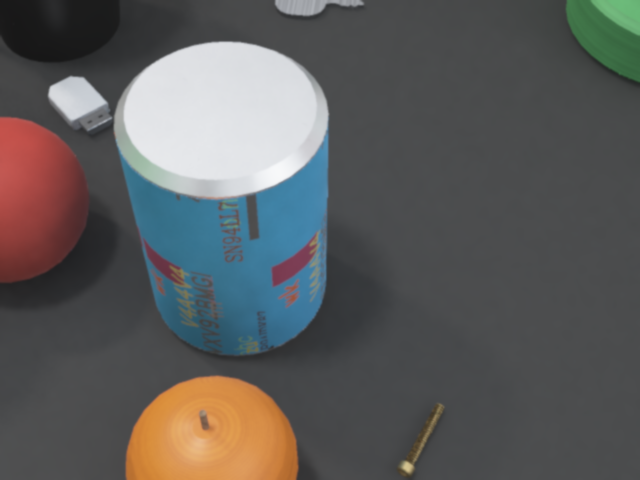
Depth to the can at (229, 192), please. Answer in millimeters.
~305 millimetres
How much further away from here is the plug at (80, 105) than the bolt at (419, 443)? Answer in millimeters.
~104 millimetres
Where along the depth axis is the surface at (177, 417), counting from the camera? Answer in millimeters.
~315 millimetres
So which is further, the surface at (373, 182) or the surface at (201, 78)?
The surface at (373, 182)
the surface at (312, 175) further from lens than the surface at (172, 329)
No
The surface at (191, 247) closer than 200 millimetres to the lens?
No
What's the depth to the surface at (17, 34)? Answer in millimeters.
~481 millimetres
